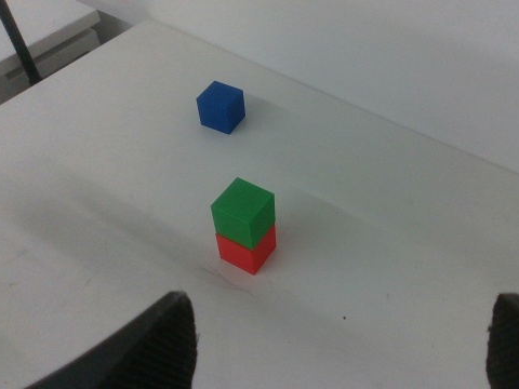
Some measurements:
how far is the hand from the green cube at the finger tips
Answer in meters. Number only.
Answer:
0.414
